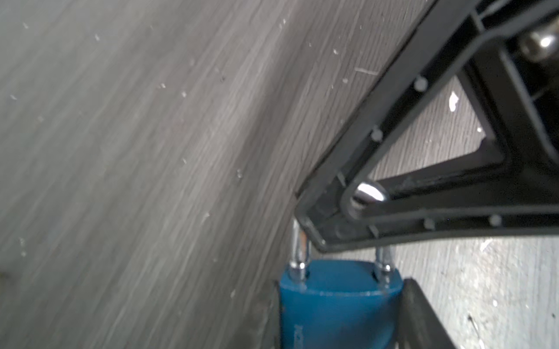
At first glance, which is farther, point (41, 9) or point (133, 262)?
point (41, 9)

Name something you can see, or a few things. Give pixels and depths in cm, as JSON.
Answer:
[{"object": "shackle", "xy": [300, 252], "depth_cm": 9.4}, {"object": "blue padlock", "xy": [338, 324], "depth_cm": 8.9}]

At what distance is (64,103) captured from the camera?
0.634 feet

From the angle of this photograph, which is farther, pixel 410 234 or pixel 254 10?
pixel 254 10

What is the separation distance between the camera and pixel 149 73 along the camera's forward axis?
19.3 cm

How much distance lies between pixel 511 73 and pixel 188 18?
20.1 centimetres

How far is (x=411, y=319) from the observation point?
3.01 inches

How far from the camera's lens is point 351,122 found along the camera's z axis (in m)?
0.07

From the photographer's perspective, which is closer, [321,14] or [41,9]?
[321,14]

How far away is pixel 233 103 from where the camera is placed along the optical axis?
0.591 ft

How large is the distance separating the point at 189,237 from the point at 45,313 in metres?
0.07

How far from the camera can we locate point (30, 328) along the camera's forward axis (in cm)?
16.4

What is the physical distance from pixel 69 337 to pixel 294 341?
4.64 inches

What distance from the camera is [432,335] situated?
0.07 m

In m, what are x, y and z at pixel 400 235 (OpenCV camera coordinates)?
(0.032, 0.015, 0.075)

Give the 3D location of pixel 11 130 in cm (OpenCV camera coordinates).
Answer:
(-14.4, -2.5, 19.2)

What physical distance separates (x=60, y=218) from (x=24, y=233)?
0.053ft

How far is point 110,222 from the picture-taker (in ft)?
0.56
